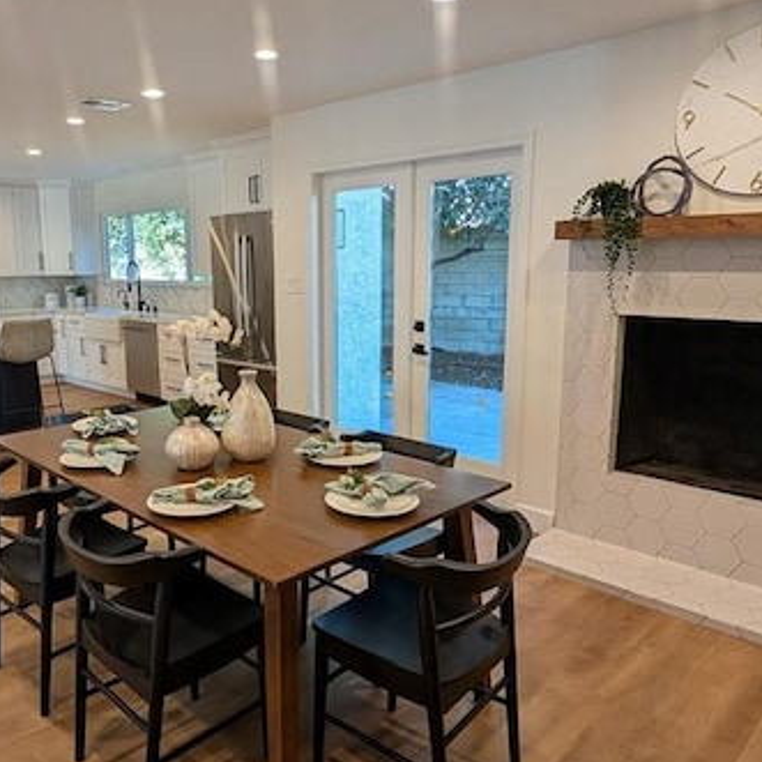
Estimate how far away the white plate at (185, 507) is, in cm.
197.9
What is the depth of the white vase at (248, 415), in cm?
250.4
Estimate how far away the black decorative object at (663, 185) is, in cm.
307.2
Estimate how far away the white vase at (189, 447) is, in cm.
237.5
